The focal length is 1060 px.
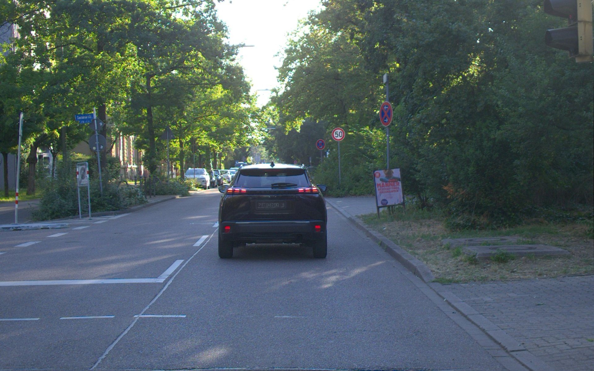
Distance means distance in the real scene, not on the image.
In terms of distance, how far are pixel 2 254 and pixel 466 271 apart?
9051 millimetres

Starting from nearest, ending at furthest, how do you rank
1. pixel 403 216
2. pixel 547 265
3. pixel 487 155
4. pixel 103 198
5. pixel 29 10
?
1. pixel 547 265
2. pixel 487 155
3. pixel 403 216
4. pixel 103 198
5. pixel 29 10

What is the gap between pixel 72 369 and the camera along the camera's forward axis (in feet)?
26.7

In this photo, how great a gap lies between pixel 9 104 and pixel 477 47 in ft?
81.6

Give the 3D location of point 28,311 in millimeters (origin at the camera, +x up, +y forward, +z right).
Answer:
(-1389, 11426, -2875)

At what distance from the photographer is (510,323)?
405 inches

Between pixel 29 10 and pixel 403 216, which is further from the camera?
pixel 29 10

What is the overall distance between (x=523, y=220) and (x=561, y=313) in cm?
915

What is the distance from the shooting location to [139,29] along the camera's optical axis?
120 ft

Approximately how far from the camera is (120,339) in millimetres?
9385

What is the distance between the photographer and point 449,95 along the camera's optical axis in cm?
2492

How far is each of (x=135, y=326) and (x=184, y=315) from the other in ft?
2.56

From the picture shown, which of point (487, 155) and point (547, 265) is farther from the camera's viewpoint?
point (487, 155)

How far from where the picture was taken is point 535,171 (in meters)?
21.2

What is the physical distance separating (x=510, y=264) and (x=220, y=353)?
698cm

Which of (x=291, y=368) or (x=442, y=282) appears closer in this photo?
(x=291, y=368)

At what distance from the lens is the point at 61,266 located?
1656 cm

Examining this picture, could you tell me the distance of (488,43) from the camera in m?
21.3

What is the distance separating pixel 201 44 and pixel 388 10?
10.7 m

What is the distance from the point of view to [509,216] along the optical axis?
1980 centimetres

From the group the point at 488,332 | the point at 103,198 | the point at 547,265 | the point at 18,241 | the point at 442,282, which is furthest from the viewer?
the point at 103,198

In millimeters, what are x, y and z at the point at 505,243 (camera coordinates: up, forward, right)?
(-963, 16729, 3315)

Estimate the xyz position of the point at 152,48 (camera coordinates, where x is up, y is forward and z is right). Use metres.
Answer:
(4.53, 36.21, -4.86)
